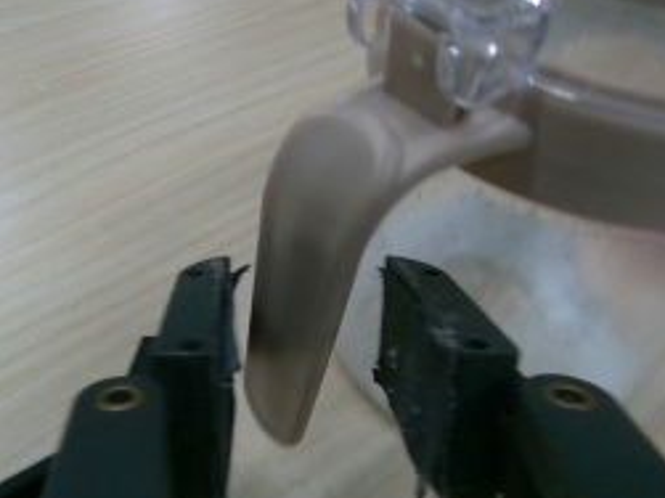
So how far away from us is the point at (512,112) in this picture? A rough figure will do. 6 cm
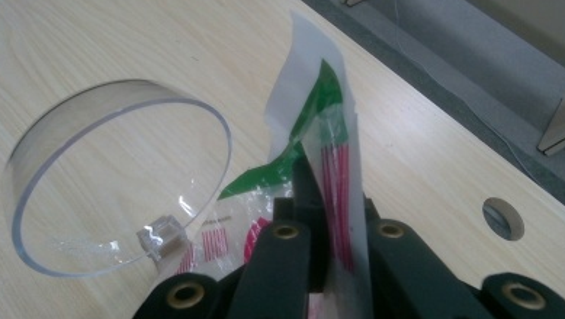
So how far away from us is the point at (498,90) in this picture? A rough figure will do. 156 cm
